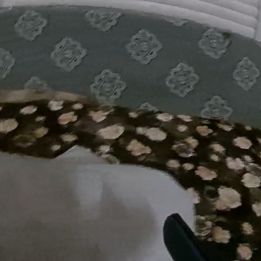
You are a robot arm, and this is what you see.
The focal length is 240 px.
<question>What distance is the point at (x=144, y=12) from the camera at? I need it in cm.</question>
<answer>53.5</answer>
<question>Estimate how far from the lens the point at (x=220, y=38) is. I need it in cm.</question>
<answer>53.5</answer>
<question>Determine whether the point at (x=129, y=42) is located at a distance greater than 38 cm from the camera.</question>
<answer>Yes.</answer>
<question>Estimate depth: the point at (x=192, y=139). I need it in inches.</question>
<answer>18.8</answer>
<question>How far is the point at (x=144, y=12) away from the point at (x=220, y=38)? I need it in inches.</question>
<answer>7.6</answer>
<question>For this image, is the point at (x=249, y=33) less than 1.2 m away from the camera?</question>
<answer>Yes.</answer>
